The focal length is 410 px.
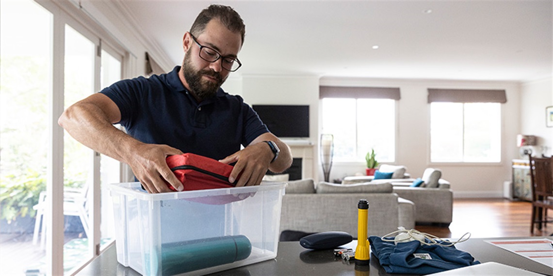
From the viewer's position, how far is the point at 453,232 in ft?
16.5

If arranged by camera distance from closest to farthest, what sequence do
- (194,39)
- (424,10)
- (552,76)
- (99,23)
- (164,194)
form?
1. (164,194)
2. (194,39)
3. (99,23)
4. (424,10)
5. (552,76)

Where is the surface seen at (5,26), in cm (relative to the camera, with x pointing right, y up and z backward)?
(-169, 70, -254)

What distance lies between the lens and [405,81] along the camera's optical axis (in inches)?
334

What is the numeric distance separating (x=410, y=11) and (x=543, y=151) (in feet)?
18.4

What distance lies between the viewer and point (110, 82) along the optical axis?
426 cm

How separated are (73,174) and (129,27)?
1864 millimetres

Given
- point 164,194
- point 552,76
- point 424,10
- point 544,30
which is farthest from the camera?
point 552,76

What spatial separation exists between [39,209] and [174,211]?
2.31 metres

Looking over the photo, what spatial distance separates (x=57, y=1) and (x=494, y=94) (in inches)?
334

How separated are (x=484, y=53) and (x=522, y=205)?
3.14m

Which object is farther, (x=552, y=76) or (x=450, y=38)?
(x=552, y=76)

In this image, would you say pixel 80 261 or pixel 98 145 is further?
pixel 80 261

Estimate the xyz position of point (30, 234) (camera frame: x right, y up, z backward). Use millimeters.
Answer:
(-1585, -620, -2627)

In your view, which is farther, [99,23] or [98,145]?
[99,23]

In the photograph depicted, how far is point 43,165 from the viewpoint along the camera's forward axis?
2682 mm

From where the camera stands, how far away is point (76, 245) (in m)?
3.36

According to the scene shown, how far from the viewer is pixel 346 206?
149 inches

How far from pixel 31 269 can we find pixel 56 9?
1728 mm

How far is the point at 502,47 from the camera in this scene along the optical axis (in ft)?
18.4

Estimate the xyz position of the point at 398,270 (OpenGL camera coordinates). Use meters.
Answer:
(0.29, -0.32, -0.97)

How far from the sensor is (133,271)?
3.11ft

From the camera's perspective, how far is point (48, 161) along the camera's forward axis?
269 cm
